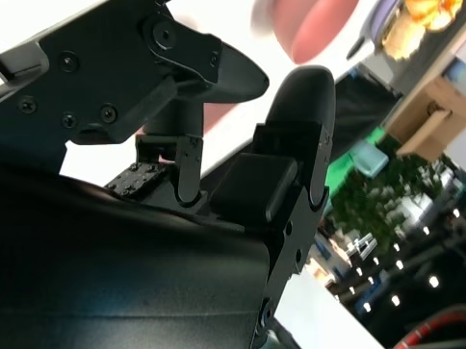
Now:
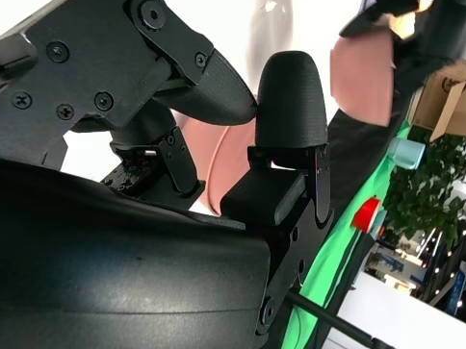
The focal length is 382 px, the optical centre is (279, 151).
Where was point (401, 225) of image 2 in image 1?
[341, 219]
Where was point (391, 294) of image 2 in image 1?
[307, 278]
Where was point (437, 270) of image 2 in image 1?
[358, 270]
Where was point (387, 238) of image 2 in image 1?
[325, 227]
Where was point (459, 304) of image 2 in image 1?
[365, 305]
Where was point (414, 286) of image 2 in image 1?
[333, 277]
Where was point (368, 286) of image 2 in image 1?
hidden
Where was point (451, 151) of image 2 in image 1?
[412, 169]
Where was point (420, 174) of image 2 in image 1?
[376, 180]
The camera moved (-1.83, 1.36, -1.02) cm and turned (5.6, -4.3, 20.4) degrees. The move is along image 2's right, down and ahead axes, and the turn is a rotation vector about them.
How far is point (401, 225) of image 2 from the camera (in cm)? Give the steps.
In image 1: (341, 219)
Lens distortion: small
Corrected for the turn = (341, 219) rotated by (-5.6, 4.3, -20.4) degrees = (399, 227)
Disparity in x = 399 - 401 = -2 px, too small to triangulate
Estimated depth ≈ 390.4 cm
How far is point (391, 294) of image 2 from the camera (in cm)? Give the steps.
In image 1: (307, 278)
Lens distortion: small
Corrected for the turn = (307, 278) rotated by (-5.6, 4.3, -20.4) degrees = (389, 298)
Disparity in y = 298 - 294 = 4 px, too small to triangulate
Estimated depth ≈ 199.4 cm
